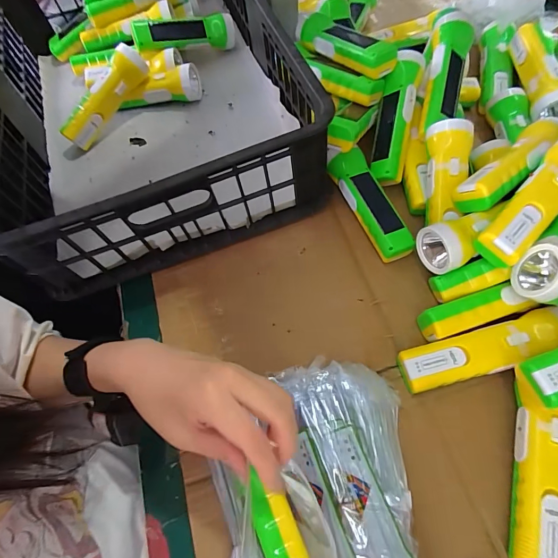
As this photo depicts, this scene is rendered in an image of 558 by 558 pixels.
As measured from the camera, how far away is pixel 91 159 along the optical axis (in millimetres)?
572

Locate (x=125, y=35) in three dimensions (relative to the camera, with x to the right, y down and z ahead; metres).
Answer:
(-0.269, -0.426, 0.630)

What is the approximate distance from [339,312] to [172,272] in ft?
0.711

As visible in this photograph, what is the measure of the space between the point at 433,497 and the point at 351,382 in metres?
0.122

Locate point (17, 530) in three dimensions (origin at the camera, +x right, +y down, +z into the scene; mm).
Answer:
(-188, 181, 256)

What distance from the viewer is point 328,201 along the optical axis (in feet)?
1.567

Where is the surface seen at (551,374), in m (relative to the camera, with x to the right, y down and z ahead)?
(0.223, 0.079, 0.293)

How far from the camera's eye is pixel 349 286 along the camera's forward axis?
0.429 metres

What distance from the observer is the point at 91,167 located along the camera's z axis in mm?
564

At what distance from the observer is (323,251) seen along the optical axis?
1.500 ft

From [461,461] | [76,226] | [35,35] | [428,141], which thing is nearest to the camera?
[461,461]

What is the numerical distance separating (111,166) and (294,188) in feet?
1.027

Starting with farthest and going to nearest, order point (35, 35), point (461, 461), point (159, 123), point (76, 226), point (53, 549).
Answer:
1. point (35, 35)
2. point (159, 123)
3. point (76, 226)
4. point (461, 461)
5. point (53, 549)

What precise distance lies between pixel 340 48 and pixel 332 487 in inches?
20.59

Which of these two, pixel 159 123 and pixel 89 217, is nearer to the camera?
pixel 89 217

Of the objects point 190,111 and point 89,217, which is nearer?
point 89,217

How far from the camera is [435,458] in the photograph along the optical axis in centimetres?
33.7

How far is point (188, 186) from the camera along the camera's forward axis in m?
0.365

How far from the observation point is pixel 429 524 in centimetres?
31.9

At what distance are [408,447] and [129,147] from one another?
1.875 ft

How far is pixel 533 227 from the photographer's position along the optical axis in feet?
1.125

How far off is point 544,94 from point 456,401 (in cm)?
42.8
